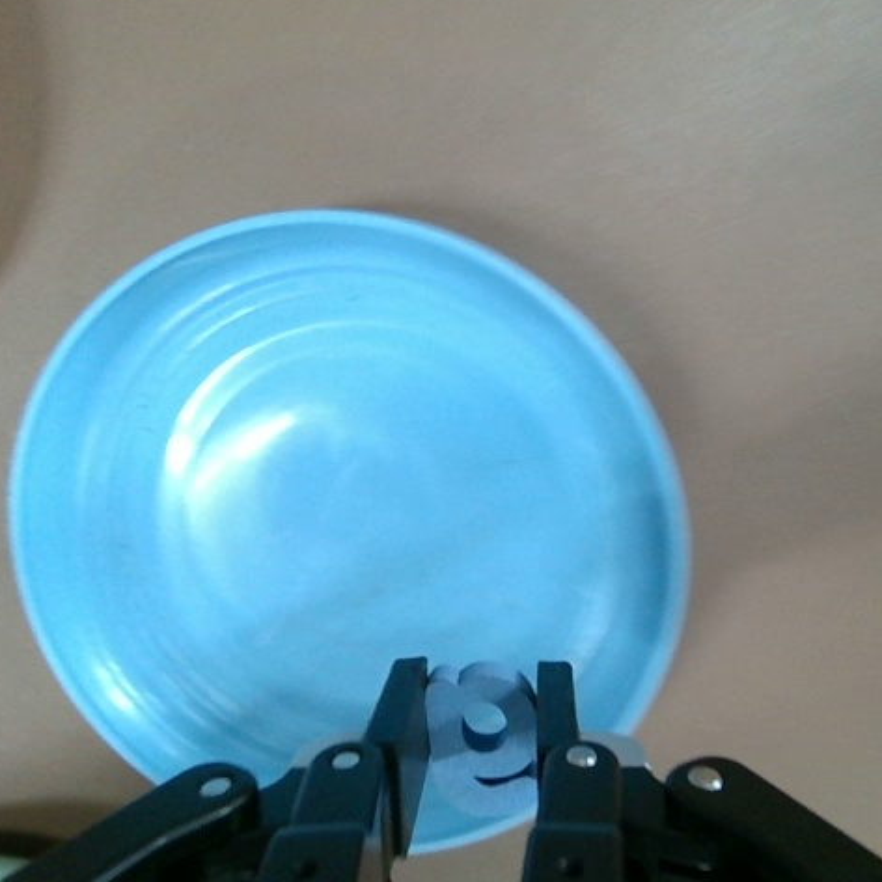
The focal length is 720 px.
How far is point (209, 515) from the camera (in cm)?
23.2
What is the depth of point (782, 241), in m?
0.210
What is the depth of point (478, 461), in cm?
22.4
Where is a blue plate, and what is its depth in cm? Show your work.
Location: (327, 448)
Endpoints: (12, 533), (665, 441)
Size in pixels = √((665 − 12)² + (533 − 441)²) = 659 px
True size ≈ 19.4 cm
Distance = focal length × true size ÷ size in pixels = 720 × 19.4 ÷ 659 = 21.2 cm
